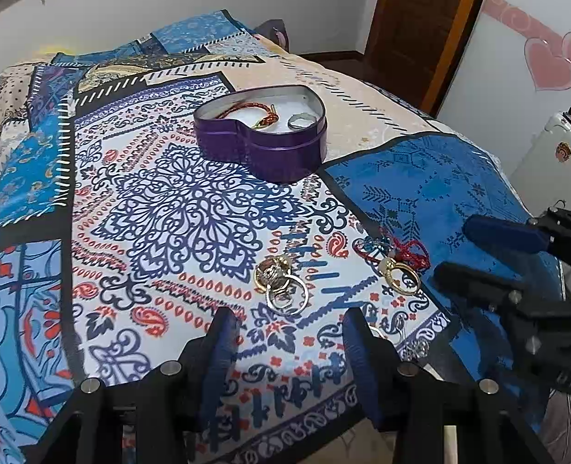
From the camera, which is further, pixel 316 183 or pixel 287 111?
pixel 287 111

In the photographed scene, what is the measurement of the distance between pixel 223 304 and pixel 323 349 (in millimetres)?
51

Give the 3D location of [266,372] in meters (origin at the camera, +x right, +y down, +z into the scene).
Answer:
(-0.008, 0.057, 0.104)

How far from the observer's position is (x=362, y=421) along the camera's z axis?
9.4 cm

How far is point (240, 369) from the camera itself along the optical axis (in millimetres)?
102

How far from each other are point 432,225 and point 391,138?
0.305ft

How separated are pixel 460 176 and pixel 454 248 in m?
0.07

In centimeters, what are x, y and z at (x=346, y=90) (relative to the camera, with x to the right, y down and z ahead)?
(6.8, -15.9, 28.4)

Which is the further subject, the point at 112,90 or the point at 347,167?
the point at 112,90

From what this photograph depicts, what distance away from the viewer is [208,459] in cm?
7.3

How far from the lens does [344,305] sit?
5.16 inches

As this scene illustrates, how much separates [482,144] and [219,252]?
122.4 cm

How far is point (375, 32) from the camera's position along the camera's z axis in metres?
1.61

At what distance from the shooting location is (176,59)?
285 mm

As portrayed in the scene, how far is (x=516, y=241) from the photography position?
0.438 ft

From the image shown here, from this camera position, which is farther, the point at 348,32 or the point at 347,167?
the point at 348,32

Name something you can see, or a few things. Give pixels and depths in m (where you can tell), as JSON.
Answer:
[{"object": "quilt", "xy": [179, 219], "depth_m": 0.159}, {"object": "rings", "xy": [279, 282]}, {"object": "tin", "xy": [262, 132]}]

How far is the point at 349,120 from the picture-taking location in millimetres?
239
